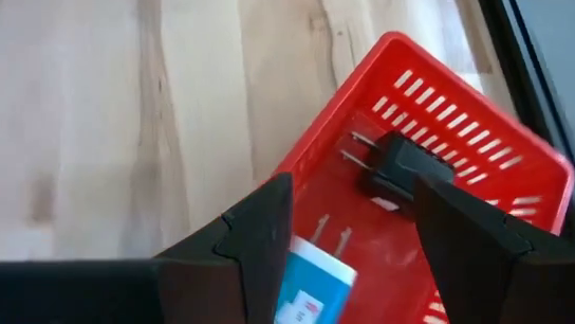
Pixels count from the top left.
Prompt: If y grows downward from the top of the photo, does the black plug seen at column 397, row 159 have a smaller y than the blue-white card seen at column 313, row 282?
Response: yes

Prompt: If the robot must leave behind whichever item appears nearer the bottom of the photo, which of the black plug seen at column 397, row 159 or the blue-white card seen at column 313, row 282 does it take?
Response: the black plug

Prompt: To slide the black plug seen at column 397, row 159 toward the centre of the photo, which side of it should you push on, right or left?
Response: right

